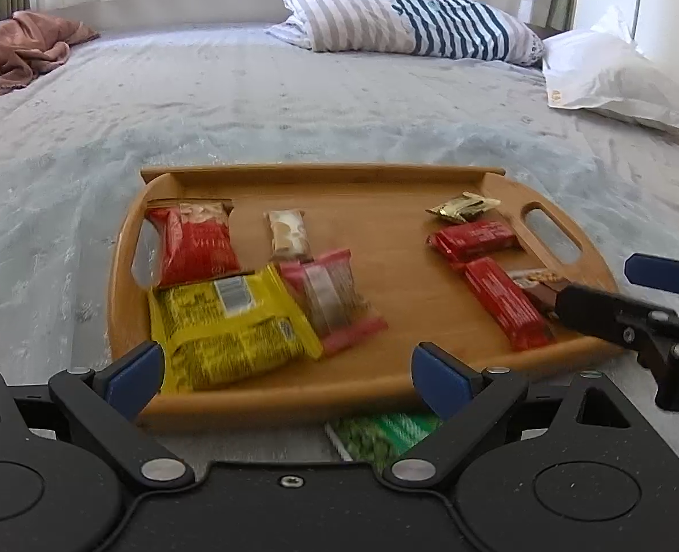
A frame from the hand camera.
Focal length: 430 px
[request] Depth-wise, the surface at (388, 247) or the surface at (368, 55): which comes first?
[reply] The surface at (388, 247).
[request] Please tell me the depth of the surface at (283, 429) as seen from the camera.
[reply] 20.7 cm.
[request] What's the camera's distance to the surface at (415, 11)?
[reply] 110.7 cm.
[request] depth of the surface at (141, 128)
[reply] 47.8 cm.
